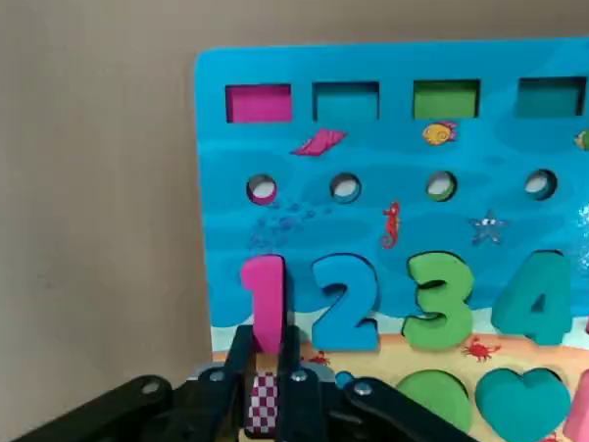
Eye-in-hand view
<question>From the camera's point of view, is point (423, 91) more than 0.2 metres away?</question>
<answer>No</answer>
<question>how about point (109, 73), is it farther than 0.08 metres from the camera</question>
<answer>Yes</answer>
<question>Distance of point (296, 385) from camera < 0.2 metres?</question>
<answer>Yes</answer>
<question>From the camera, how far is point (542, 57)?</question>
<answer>Approximately 0.134 metres</answer>
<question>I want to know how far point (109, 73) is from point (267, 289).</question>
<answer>Approximately 0.102 metres</answer>
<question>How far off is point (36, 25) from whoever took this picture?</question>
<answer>Approximately 0.141 metres</answer>
